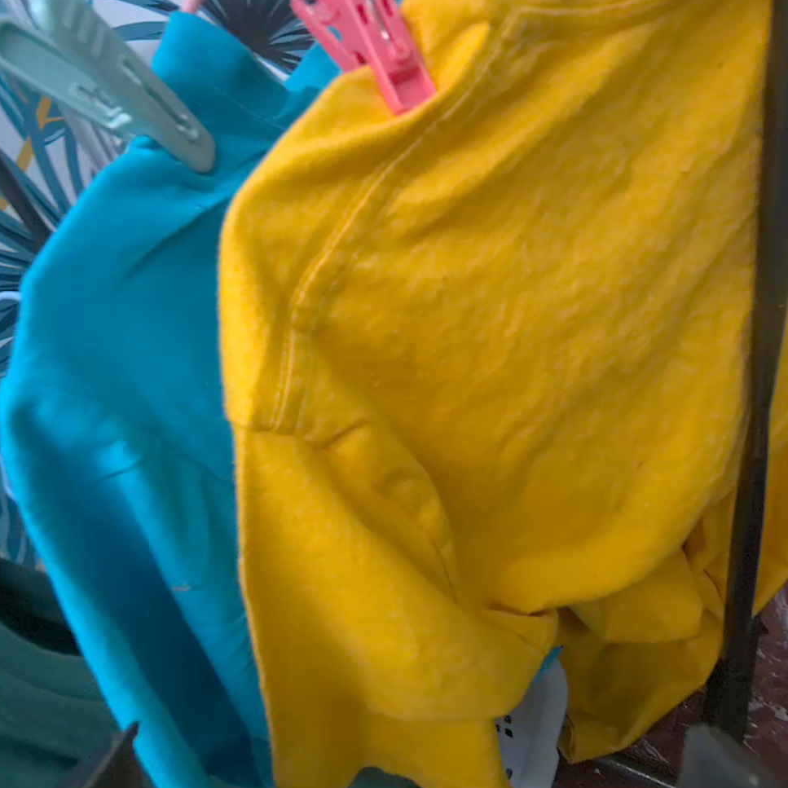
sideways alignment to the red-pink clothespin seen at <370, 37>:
12 millimeters left
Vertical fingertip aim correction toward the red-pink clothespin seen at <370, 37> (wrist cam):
Up
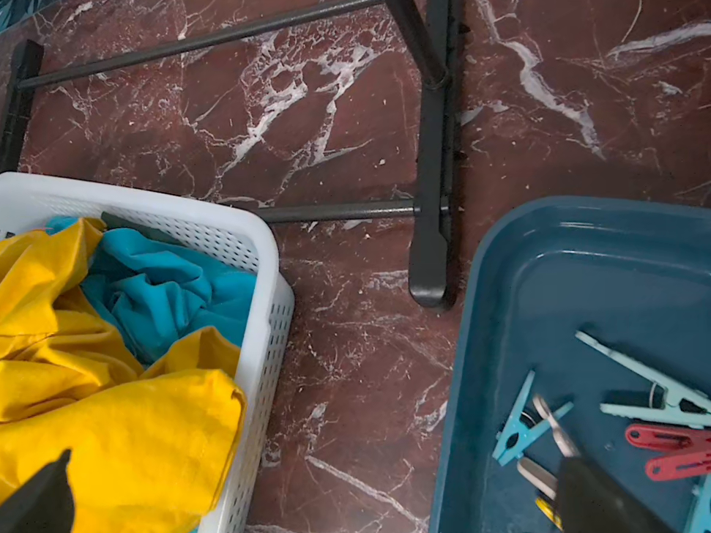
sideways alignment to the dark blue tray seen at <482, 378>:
107 millimeters right
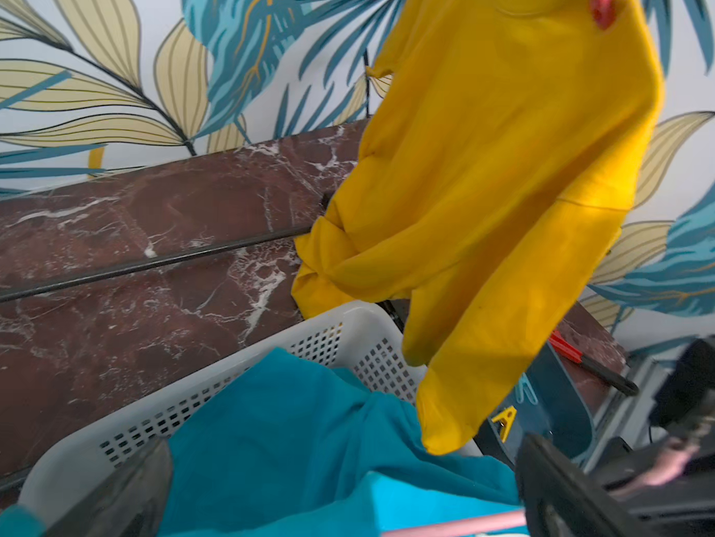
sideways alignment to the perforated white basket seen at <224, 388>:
109 millimeters left
